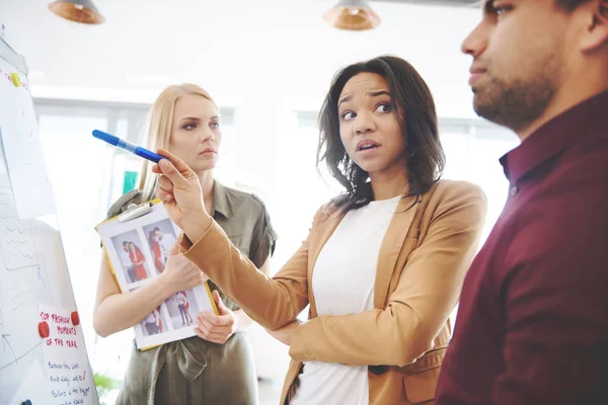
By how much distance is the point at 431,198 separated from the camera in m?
0.92

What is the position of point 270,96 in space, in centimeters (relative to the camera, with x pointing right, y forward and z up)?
(-25, 327, 79)

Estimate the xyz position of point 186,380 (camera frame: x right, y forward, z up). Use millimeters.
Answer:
(-317, 1180, -482)

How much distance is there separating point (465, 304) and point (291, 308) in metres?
0.51

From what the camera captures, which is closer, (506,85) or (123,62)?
(506,85)

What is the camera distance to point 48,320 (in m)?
1.01

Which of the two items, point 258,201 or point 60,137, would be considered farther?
point 60,137

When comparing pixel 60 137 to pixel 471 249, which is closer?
pixel 471 249

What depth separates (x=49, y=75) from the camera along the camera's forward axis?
3158mm

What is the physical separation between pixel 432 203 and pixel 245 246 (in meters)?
0.64

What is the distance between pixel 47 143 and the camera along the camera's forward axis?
3.32 metres

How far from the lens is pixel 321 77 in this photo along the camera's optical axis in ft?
10.7

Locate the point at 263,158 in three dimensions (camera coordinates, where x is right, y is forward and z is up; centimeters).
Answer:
(-30, 322, 33)

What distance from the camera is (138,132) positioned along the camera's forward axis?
11.3 ft

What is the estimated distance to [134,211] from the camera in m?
1.16

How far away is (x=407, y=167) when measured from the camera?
1.01m

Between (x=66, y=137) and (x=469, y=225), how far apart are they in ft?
11.1

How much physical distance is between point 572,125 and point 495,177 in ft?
10.5

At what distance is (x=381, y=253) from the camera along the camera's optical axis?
88 centimetres

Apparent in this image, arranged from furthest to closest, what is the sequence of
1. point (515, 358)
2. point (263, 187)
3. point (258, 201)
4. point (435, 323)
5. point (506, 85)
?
point (263, 187) > point (258, 201) > point (435, 323) > point (506, 85) > point (515, 358)

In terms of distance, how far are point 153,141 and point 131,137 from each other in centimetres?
232

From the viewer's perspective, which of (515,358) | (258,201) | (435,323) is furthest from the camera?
(258,201)

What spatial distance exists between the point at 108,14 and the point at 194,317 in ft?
9.19
